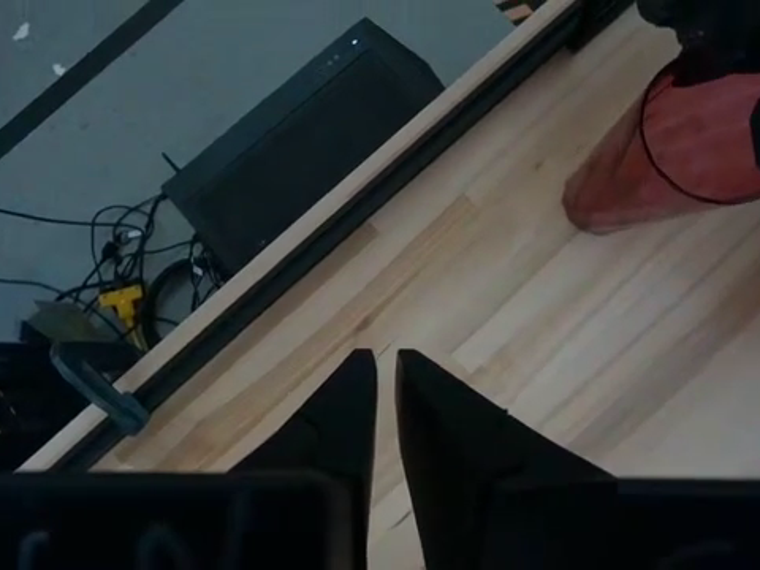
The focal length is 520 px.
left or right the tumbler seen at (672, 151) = Right.
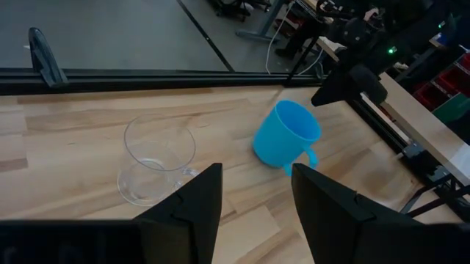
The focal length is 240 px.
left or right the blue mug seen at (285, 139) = Right.
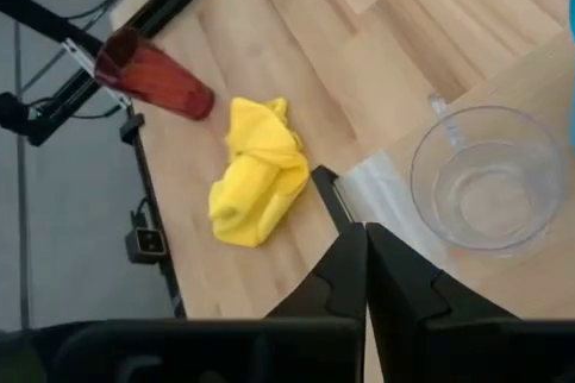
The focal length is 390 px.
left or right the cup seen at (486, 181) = Right.
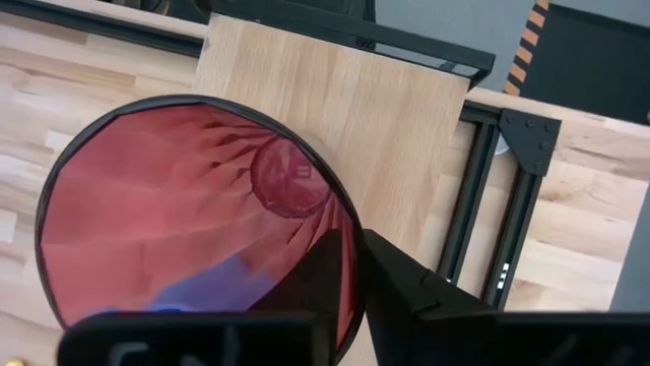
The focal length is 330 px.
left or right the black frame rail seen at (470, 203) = Right.
